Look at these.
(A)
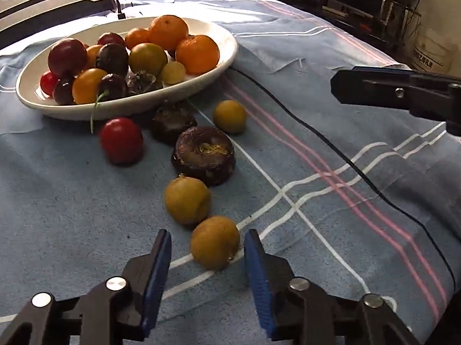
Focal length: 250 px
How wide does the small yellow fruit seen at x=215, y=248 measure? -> Around 24 millimetres across.
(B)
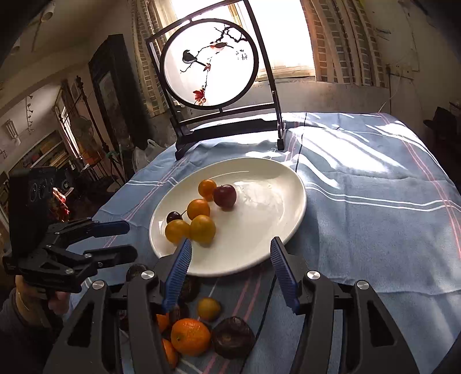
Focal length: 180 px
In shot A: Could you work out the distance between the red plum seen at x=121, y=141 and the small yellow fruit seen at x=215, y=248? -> 93 millimetres
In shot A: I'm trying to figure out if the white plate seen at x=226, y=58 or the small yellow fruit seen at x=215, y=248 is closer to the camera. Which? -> I'd say the small yellow fruit.
